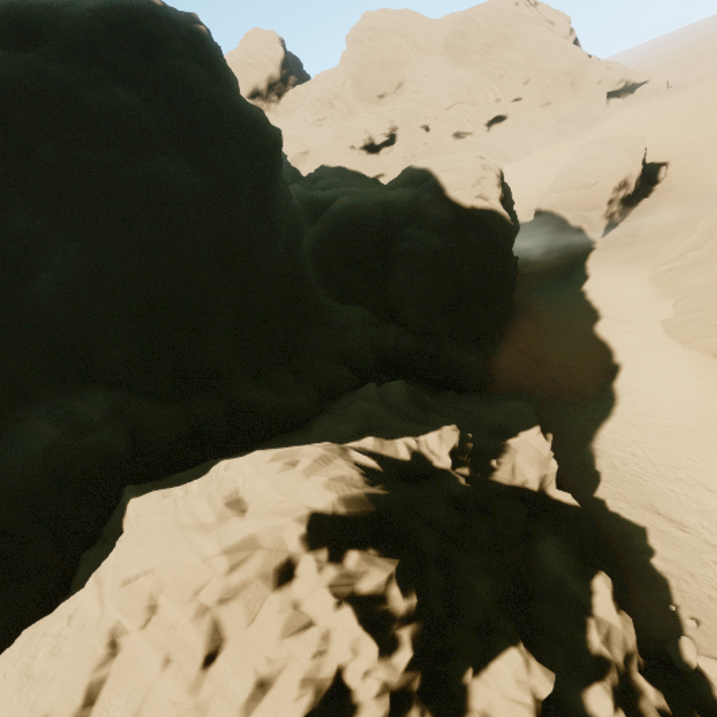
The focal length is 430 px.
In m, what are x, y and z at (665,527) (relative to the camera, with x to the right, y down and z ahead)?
(12.17, 6.71, 16.31)

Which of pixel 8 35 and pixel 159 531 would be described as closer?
pixel 159 531

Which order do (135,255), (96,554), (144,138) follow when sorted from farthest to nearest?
(144,138), (135,255), (96,554)

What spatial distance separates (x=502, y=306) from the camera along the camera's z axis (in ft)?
94.7

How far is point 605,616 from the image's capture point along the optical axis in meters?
11.6

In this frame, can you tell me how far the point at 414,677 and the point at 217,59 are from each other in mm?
26663

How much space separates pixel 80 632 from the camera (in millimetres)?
8788

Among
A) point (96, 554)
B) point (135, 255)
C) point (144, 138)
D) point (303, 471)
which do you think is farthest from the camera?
point (144, 138)

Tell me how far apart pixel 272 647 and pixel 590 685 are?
25.4ft

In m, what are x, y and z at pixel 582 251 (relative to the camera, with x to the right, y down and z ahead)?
(19.24, -9.13, 36.29)

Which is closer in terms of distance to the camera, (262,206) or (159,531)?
(159,531)

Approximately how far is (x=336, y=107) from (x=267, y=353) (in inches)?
2484

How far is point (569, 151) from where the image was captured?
50.2m

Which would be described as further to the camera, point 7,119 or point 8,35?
point 8,35

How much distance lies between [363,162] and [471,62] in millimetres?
19750

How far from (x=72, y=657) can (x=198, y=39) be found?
2518 centimetres

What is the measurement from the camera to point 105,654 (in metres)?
7.81

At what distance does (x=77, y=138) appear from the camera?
1788 centimetres

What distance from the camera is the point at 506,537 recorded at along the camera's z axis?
13.2 meters

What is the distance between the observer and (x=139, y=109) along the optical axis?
1829cm

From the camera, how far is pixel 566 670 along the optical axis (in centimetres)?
994

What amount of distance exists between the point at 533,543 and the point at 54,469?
1538cm

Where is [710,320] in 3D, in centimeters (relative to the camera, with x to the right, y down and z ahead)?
(1723, -187, 2032)
